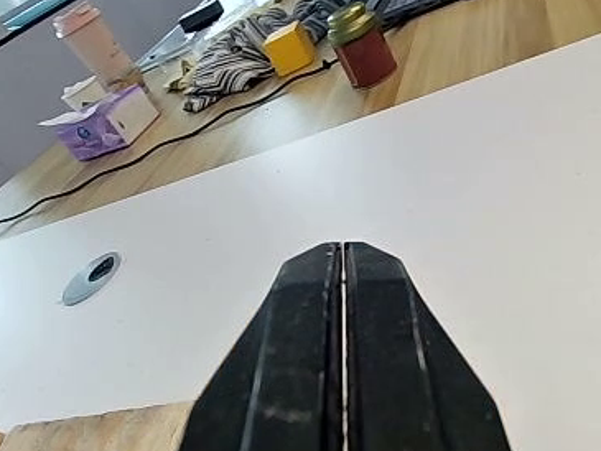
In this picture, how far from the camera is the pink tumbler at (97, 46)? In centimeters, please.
99.5 cm
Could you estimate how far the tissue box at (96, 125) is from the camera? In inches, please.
30.7 in
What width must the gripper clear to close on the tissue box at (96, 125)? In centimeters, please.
7.3 cm
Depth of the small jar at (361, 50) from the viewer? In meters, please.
0.503 m
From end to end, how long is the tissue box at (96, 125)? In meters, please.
0.157 m
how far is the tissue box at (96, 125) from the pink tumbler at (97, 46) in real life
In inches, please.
12.3 in
